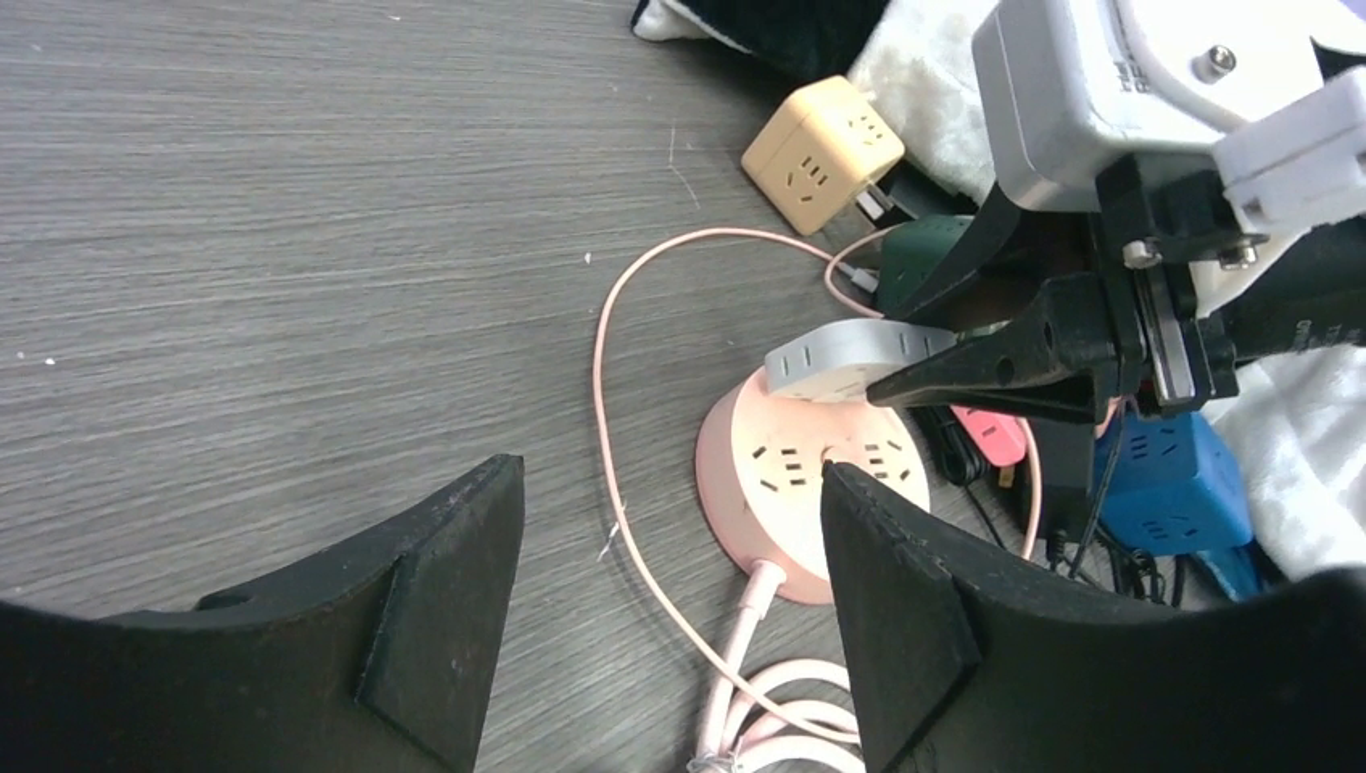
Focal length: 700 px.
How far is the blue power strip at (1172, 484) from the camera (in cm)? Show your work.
Real size ≈ 7.0 cm
Endpoints: (1109, 489), (1241, 479)
Size in the image = √((1241 − 1109)² + (489 − 479)²) = 132 px
Distance from the camera = focal length × real size ÷ size in the image = 700 × 7.0 ÷ 132 = 37.1 cm
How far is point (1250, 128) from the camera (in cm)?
12.1
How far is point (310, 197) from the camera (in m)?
0.258
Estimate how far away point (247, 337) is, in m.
0.224
